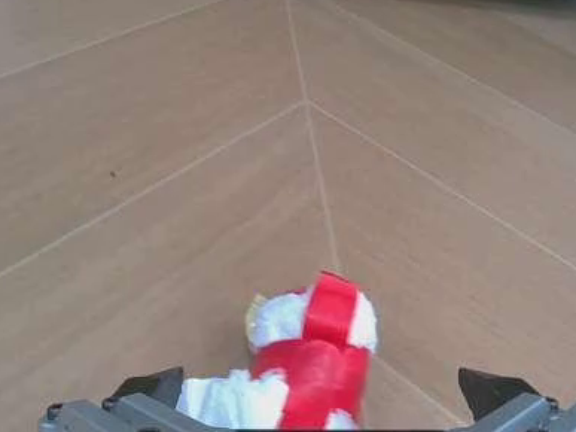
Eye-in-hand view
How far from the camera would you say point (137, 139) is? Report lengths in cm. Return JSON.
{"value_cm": 36.0}
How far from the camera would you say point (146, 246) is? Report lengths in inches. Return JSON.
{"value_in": 11.9}
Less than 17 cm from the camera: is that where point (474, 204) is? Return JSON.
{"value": false}
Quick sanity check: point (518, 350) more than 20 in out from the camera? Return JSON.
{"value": false}
